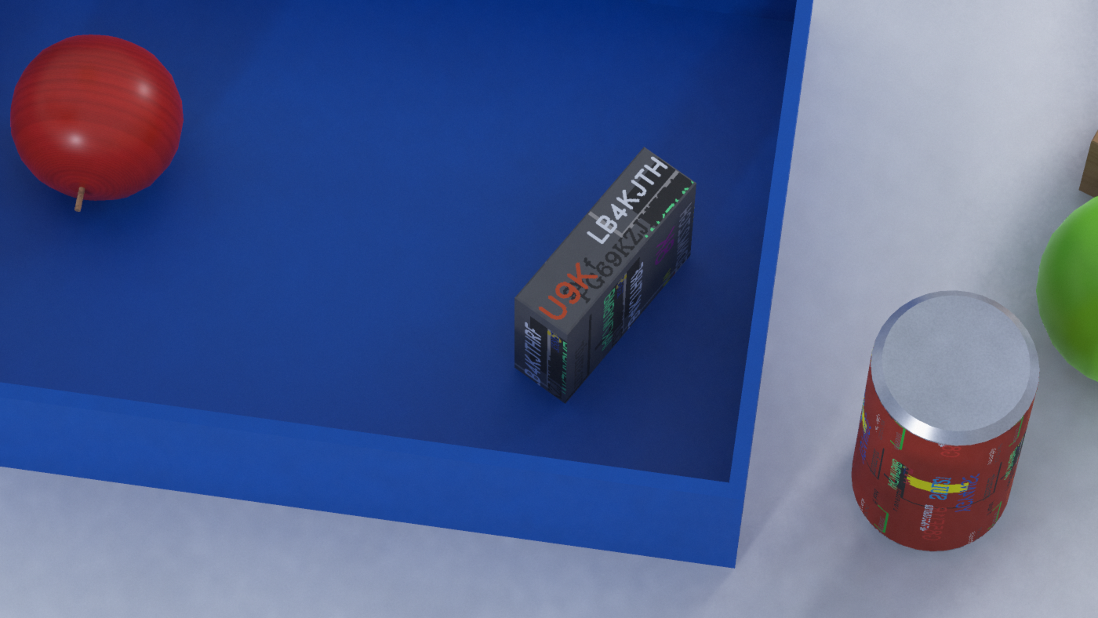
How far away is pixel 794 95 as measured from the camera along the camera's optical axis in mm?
1926

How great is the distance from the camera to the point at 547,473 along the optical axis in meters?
1.856

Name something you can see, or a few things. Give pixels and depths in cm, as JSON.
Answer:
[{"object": "box", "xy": [604, 274], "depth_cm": 189.2}]

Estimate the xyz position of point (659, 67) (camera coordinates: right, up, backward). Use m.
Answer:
(0.047, 0.104, -2.012)

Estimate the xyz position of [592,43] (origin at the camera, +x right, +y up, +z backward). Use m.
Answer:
(0.019, 0.115, -2.016)

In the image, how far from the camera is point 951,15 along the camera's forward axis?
2.027 m

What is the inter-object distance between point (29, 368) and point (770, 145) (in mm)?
329

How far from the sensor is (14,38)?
2.015 m

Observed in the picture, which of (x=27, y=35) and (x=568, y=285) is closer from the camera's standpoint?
(x=568, y=285)

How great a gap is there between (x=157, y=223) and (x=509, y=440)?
179 millimetres

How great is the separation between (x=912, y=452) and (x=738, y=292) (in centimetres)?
16.2

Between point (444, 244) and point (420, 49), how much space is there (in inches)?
3.67

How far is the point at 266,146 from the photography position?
1.995m

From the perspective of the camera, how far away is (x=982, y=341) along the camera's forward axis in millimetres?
1829

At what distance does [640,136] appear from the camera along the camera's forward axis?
6.556ft

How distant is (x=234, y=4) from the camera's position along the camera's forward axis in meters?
2.023
